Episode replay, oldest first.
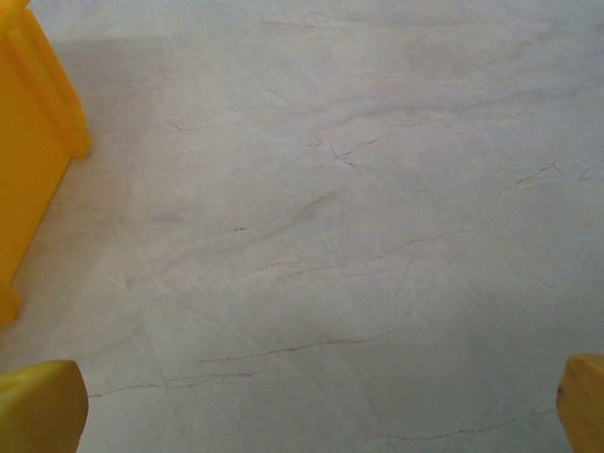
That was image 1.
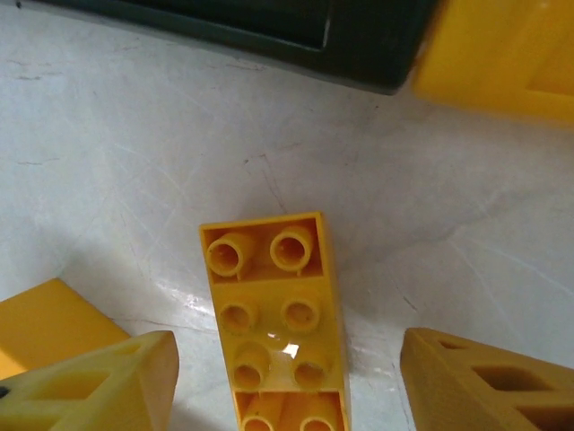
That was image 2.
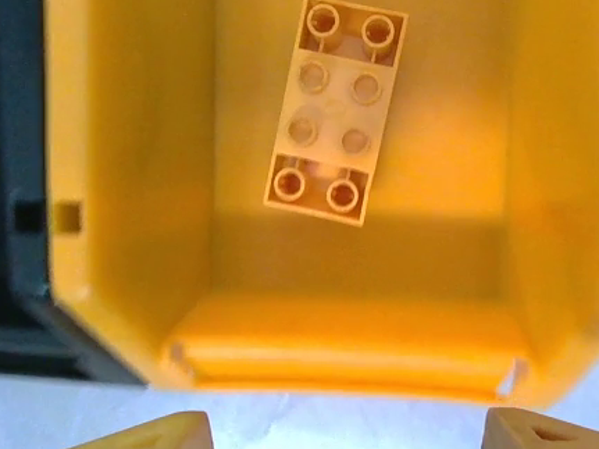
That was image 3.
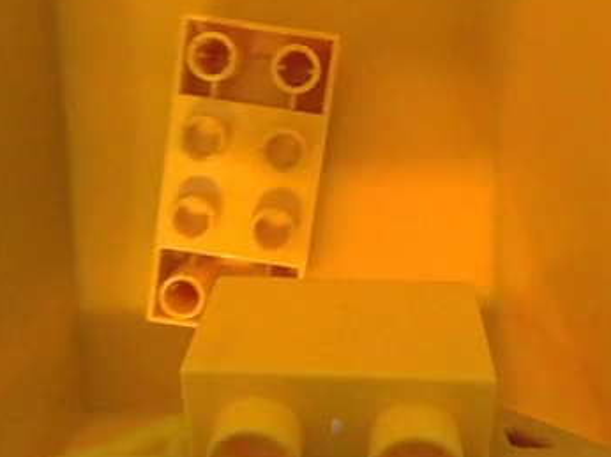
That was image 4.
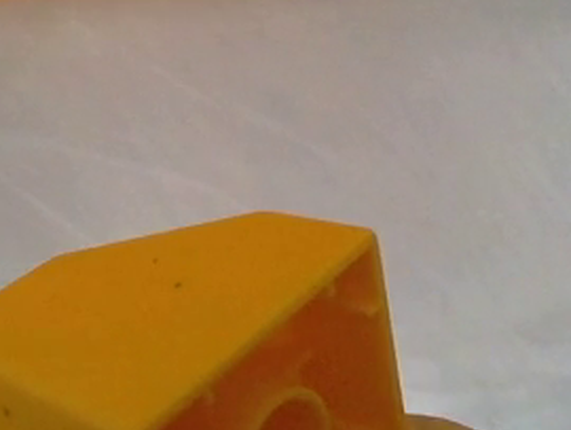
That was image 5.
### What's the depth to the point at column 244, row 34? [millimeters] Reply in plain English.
From where the picture was taken, the point at column 244, row 34 is about 164 mm away.

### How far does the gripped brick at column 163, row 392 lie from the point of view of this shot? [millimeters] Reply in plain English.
The gripped brick at column 163, row 392 appears at a camera distance of 66 mm.

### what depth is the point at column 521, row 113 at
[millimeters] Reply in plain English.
Along the camera's viewing axis, the point at column 521, row 113 is 164 mm out.

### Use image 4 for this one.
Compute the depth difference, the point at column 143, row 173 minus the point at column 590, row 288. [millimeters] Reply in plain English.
Measured from the camera, the point at column 143, row 173 sits behind the point at column 590, row 288 by 56 mm.

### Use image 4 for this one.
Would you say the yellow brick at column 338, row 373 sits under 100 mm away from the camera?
yes

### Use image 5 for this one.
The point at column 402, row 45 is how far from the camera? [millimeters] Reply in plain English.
Relative to the camera, the point at column 402, row 45 sits at a depth of 162 mm.

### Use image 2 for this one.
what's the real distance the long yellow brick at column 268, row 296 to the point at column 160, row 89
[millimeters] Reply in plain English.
distance from the long yellow brick at column 268, row 296 to the point at column 160, row 89 is roughly 68 mm

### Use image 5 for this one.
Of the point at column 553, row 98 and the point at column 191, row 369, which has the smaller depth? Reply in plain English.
Of the point at column 553, row 98 and the point at column 191, row 369, the camera is closer to the point at column 191, row 369.

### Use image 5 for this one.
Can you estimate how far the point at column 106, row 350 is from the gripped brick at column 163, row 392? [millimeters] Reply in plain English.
Going straight from the gripped brick at column 163, row 392 to the point at column 106, row 350 covers 9 mm.

